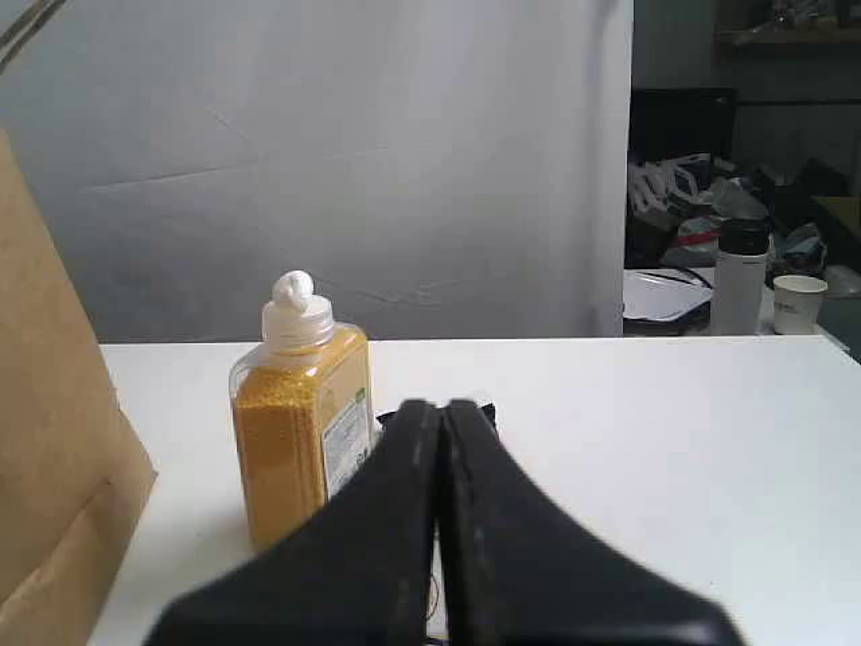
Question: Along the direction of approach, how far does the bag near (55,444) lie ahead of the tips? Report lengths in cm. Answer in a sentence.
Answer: To be level with the bag near (55,444), the gripper must still advance 19.2 centimetres.

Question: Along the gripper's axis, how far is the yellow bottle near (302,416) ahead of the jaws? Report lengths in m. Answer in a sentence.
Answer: Looking down the gripper's axis, the fingertips are behind the yellow bottle near (302,416) by 0.221 metres.

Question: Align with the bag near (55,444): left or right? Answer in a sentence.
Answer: The lateral correction needed for the bag near (55,444) is to the left.

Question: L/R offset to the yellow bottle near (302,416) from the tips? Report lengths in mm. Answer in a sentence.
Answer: The sideways correction needed to align the end effector with the yellow bottle near (302,416) is 70 millimetres left.

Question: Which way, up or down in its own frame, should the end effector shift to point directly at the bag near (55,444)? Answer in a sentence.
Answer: In the gripper's frame, pointing straight at the bag near (55,444) requires the gripper to move down.

